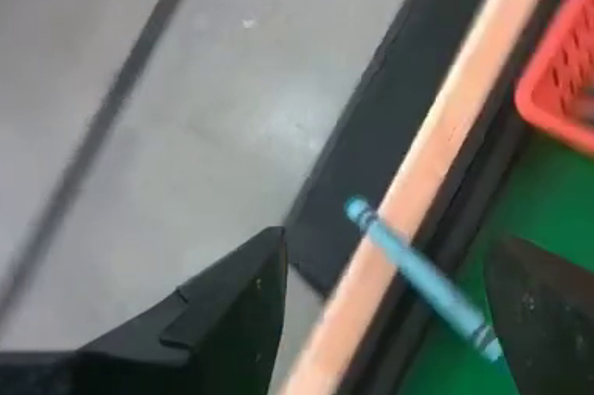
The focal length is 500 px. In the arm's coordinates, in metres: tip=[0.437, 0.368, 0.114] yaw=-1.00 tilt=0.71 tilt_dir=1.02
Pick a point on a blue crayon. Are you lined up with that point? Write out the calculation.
Blue crayon: pixel (435, 287)
Going straight down, the gripper lands at: (455, 274)
Offset right in the picture ~ -0.006 m
Offset up in the picture ~ -0.006 m
Picture right, in the arm's axes = (cos(yaw), sin(yaw)) = (cos(-1.00), sin(-1.00)) = (0.540, -0.841)
Picture up, in the arm's axes = (-sin(yaw), cos(yaw)) = (0.841, 0.540)
Move = offset right * picture right + offset up * picture up = -0.006 * (0.540, -0.841) + (-0.006) * (0.841, 0.540) = (-0.008, 0.002) m
Goal = tip + move = (0.437, 0.368) + (-0.008, 0.002) = (0.429, 0.370) m
Distance to move = sqrt((-0.008)**2 + 0.002**2) = 0.008 m
Lined up (within 0.02 m)? 0.008 < 0.02, so yes
